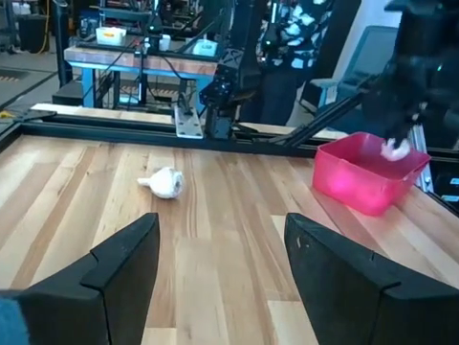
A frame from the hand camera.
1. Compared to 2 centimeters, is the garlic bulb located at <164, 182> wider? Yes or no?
yes
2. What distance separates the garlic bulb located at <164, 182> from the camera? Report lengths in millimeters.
~411 millimeters
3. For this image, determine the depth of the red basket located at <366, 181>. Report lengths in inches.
~17.1 inches
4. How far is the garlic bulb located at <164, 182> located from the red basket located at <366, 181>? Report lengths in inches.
~11.1 inches
